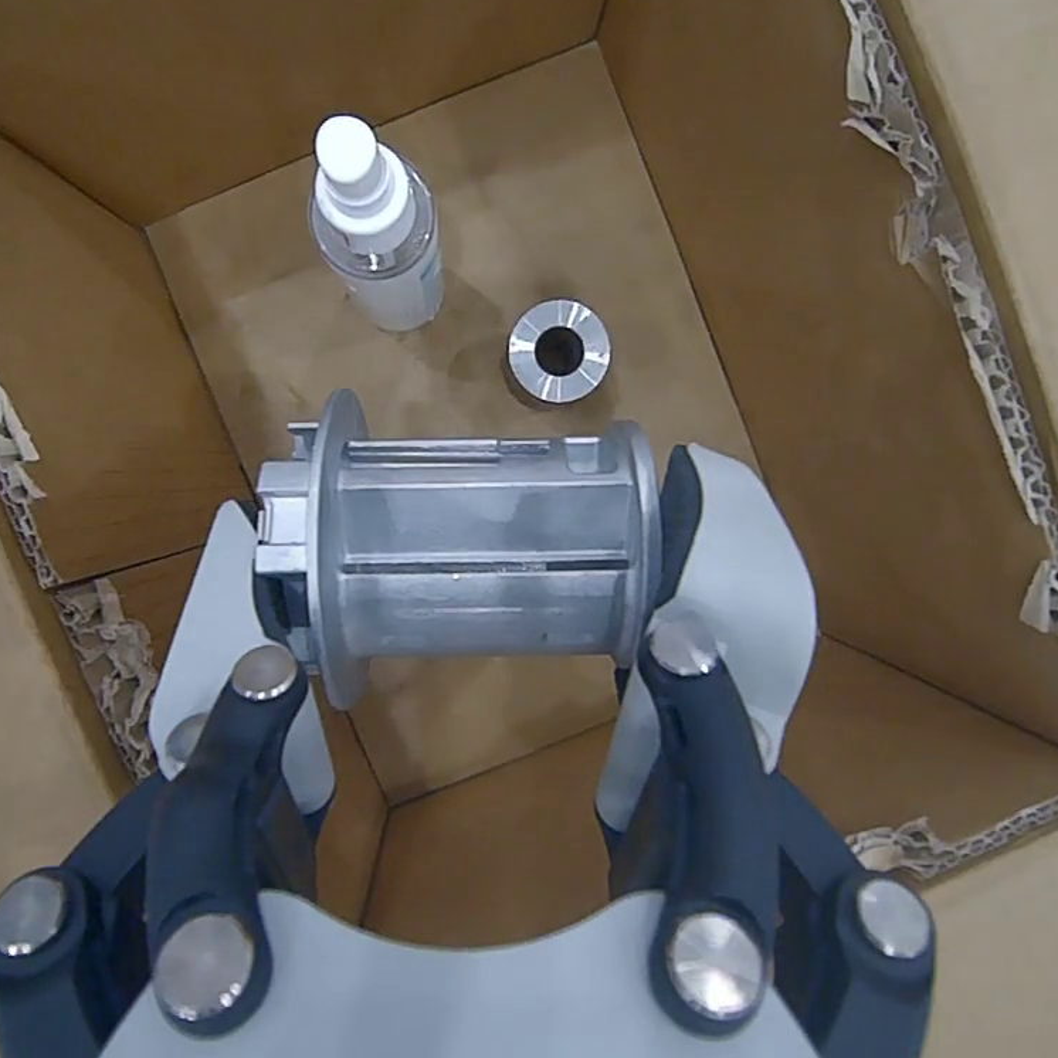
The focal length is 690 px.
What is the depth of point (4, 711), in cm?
15.5
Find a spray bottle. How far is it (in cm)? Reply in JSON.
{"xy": [382, 236], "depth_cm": 19.8}
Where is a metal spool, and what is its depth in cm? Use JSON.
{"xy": [482, 512], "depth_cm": 10.4}
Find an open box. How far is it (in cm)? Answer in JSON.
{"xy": [741, 146], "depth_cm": 21.9}
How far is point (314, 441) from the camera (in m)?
0.12
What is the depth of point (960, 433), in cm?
17.2
